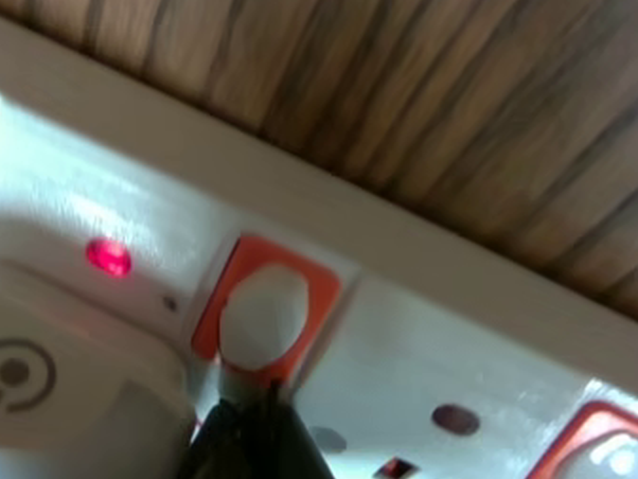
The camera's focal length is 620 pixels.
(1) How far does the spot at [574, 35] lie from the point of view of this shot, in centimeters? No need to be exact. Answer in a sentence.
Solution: Relative to the camera, the spot at [574, 35] sits at a depth of 8 centimeters.
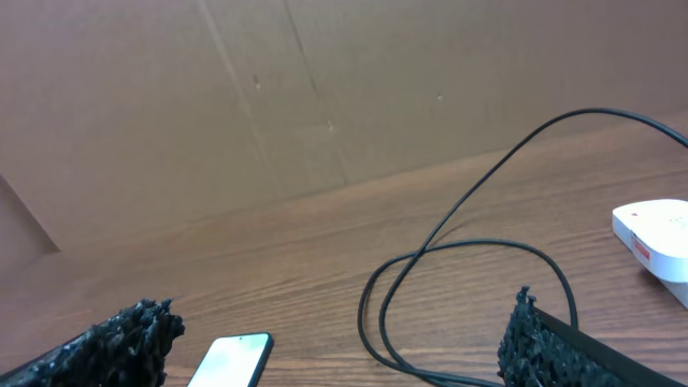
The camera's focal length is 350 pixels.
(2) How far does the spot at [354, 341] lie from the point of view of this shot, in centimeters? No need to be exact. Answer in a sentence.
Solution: Relative to the camera, the spot at [354, 341] sits at a depth of 33 centimeters.
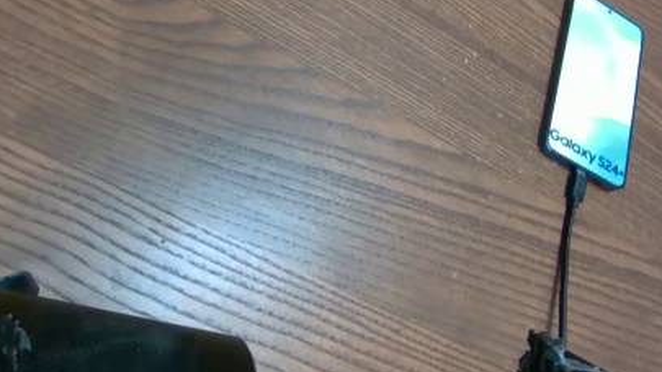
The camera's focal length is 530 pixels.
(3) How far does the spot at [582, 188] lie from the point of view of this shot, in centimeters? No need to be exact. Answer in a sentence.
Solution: Relative to the camera, the spot at [582, 188] sits at a depth of 40 centimeters.
